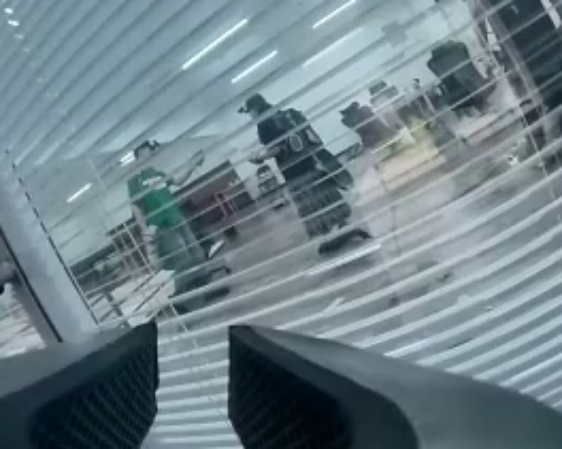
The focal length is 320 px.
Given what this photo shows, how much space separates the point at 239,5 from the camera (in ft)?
0.658

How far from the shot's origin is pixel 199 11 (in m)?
0.203

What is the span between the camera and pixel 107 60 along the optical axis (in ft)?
0.728

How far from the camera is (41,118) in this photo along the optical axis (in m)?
0.250

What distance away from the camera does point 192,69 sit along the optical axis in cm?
22.7

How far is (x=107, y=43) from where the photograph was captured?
0.216 metres

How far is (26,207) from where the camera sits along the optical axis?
0.276m

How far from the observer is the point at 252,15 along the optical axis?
20.6 cm

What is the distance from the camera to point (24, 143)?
260 millimetres
